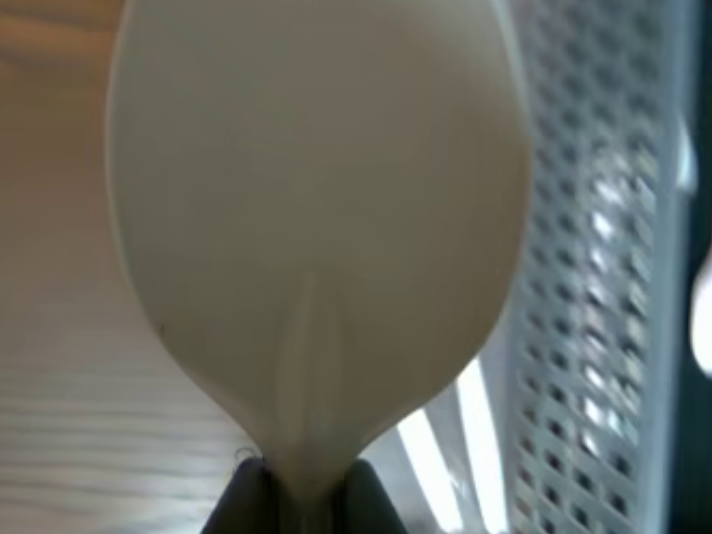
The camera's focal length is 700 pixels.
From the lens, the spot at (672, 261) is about 23.0 cm away.
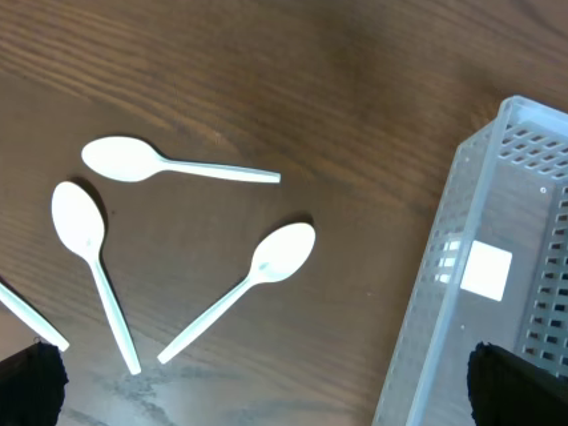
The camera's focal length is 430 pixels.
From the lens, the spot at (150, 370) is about 35.2 cm away.
